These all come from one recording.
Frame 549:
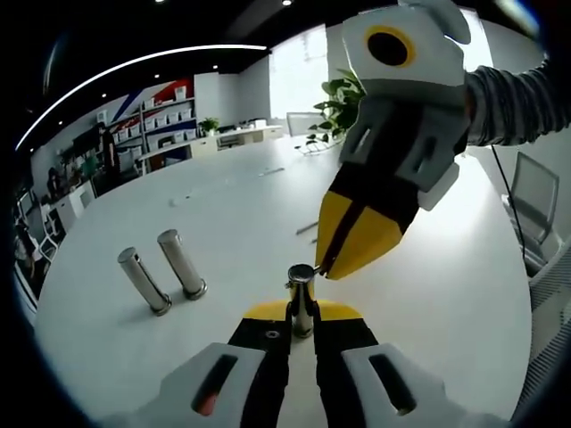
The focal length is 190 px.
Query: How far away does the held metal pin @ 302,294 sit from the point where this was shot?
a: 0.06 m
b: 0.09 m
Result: b
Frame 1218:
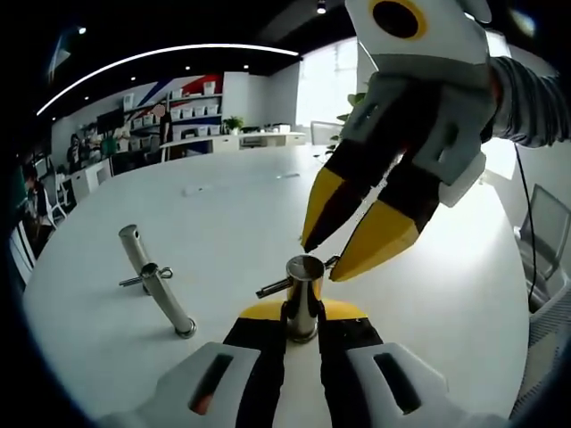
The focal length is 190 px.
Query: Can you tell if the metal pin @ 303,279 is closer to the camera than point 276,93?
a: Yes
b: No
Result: a
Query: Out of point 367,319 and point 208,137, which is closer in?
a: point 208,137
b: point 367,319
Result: b
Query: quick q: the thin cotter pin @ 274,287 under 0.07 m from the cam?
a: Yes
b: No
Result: b
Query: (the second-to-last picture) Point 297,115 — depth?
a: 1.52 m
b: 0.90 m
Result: a
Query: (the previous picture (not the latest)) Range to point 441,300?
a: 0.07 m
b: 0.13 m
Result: b
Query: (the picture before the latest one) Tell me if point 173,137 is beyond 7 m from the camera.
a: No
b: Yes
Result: a
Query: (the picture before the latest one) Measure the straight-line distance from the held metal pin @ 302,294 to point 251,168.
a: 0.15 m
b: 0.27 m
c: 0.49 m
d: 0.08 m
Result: c
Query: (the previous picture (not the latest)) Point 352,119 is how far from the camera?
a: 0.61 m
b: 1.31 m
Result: a
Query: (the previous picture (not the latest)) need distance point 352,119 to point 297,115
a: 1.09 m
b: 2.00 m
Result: a
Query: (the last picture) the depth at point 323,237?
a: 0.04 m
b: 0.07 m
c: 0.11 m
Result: c
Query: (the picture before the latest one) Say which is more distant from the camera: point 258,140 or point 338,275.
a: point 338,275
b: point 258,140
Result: b
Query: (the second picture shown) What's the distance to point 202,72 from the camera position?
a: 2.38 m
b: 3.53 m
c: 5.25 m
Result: b
